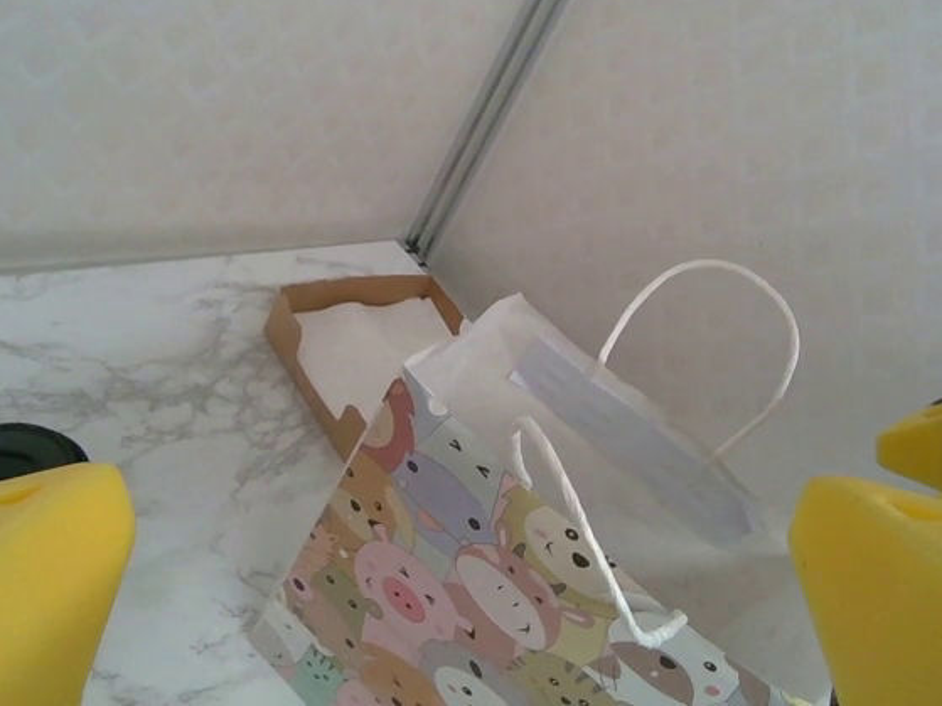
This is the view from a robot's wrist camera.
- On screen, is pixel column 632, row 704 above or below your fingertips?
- Below.
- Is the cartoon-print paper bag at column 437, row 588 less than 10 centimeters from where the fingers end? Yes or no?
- No.
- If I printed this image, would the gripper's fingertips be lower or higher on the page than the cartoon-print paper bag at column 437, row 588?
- Higher.
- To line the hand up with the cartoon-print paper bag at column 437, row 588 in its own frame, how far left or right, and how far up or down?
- Left 1.2 centimeters, down 19.5 centimeters.
